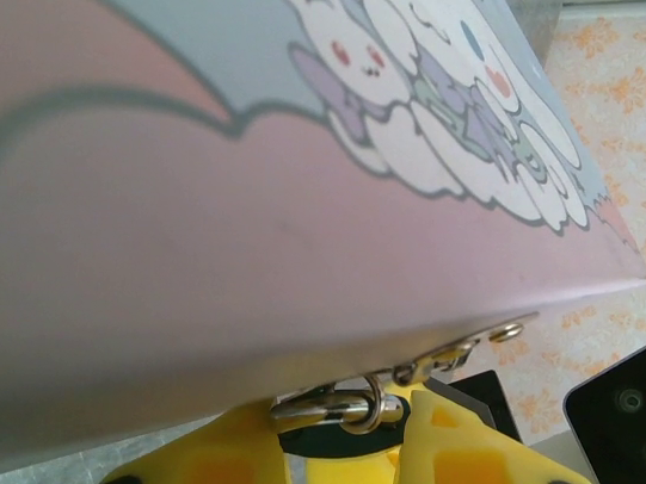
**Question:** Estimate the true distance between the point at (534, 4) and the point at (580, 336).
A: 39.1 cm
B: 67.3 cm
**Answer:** A

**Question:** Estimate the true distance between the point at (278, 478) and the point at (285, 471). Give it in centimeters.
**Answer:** 0.2 cm

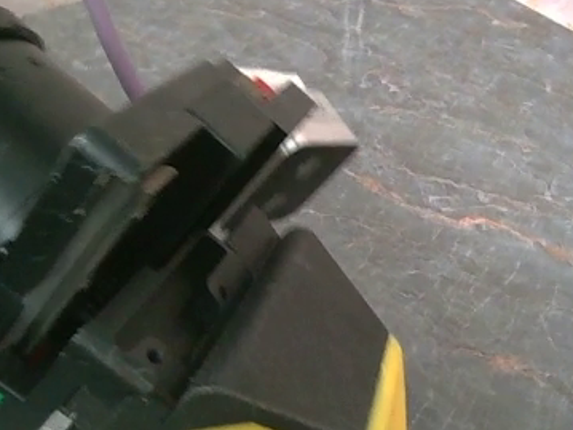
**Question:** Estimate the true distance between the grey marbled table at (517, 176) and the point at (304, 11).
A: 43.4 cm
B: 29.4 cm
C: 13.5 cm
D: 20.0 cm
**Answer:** B

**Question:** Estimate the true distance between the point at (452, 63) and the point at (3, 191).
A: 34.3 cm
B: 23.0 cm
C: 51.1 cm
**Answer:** C

